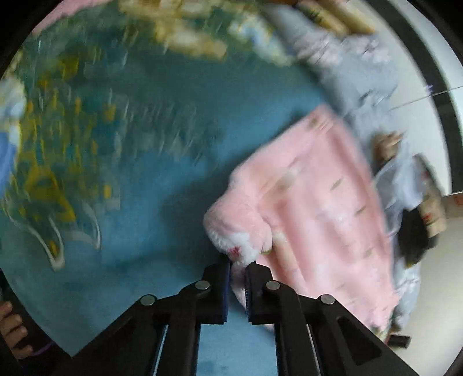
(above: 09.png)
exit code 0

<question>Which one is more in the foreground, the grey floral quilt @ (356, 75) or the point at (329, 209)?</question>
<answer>the point at (329, 209)</answer>
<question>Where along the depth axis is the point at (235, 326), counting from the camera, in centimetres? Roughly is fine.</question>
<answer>about 13 centimeters</answer>
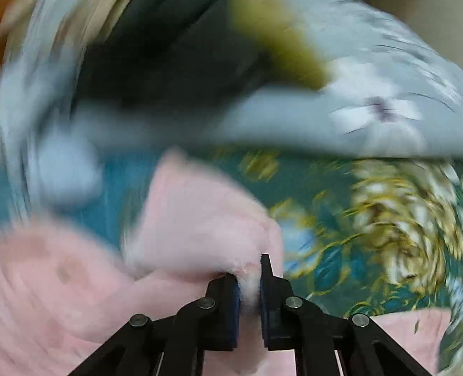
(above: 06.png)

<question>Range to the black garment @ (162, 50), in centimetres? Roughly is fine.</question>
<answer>about 16 centimeters</answer>
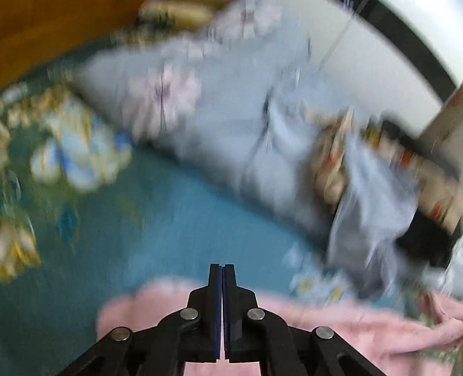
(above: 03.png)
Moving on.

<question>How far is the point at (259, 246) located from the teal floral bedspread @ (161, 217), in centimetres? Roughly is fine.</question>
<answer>about 13 centimeters</answer>
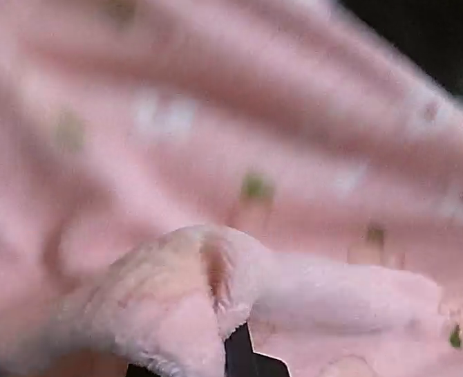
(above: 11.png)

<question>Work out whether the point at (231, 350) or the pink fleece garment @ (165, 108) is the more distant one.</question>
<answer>the pink fleece garment @ (165, 108)</answer>
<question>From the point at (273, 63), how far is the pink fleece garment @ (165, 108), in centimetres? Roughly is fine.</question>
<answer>about 5 centimeters</answer>
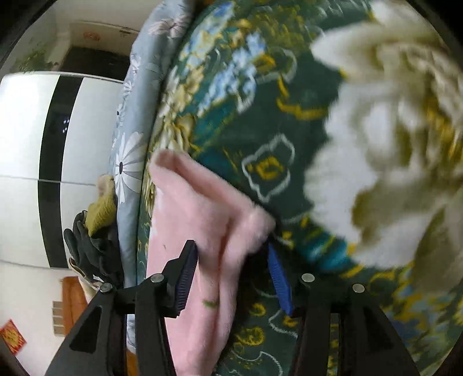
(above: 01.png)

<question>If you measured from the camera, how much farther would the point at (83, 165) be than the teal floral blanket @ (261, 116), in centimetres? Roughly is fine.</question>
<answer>about 103 centimeters</answer>
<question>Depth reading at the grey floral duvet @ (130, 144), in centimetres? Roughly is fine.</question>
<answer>about 36 centimeters</answer>
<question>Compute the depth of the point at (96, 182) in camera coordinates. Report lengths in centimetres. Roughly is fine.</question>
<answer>about 61 centimeters</answer>
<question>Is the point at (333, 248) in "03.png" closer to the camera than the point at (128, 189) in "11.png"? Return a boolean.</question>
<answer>false</answer>
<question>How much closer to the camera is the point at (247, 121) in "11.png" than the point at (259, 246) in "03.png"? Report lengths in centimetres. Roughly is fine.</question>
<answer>11 centimeters</answer>
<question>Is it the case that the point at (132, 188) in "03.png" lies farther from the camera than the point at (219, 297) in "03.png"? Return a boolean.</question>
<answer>true</answer>
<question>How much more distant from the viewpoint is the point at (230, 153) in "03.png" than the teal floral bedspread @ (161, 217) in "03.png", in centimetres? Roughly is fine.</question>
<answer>about 6 centimeters</answer>
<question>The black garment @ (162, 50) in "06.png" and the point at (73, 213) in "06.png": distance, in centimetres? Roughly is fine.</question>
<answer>about 24 centimeters</answer>
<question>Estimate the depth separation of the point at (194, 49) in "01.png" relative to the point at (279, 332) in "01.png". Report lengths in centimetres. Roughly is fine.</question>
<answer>about 15 centimeters</answer>
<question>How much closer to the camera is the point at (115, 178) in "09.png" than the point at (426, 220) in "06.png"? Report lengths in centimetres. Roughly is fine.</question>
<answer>14 centimeters</answer>
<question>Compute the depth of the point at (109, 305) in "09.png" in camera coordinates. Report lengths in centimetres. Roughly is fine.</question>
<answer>about 9 centimeters</answer>
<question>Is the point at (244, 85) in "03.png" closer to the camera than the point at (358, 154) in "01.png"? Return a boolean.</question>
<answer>false</answer>
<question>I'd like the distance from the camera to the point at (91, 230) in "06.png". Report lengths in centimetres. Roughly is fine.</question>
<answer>about 23 centimeters</answer>
